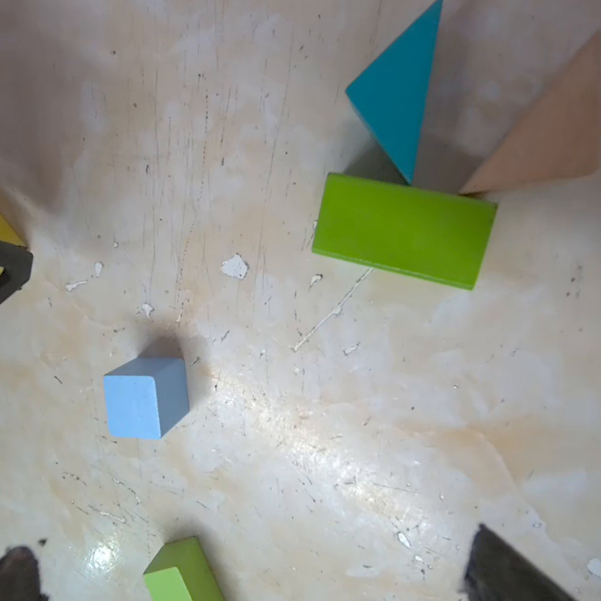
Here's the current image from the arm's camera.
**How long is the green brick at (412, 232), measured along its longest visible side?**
2.4 inches.

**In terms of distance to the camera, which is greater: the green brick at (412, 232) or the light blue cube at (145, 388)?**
The light blue cube.

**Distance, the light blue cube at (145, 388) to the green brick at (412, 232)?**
5.3 inches.

